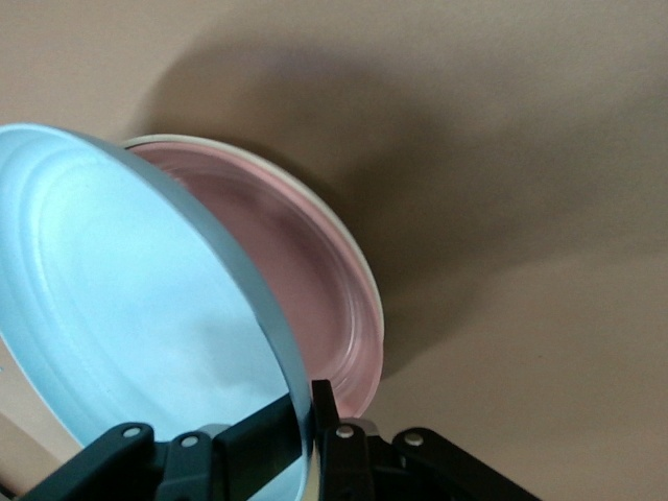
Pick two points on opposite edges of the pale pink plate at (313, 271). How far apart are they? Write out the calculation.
Actual span ≈ 15.4 cm
Edges: (197, 138), (381, 371)
Span in pixels = sqrt((381 - 197)^2 + (371 - 138)^2) = 297 px
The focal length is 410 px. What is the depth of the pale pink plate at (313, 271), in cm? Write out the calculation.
Distance = focal length * actual span / span in pixels = 410 * 15.4 / 297 = 21.3 cm
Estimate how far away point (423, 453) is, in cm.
10.4
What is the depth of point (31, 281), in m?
0.195
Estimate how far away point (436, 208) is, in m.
0.196
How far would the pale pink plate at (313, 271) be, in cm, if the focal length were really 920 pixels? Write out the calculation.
Distance = focal length * actual span / span in pixels = 920 * 15.4 / 297 = 47.7 cm
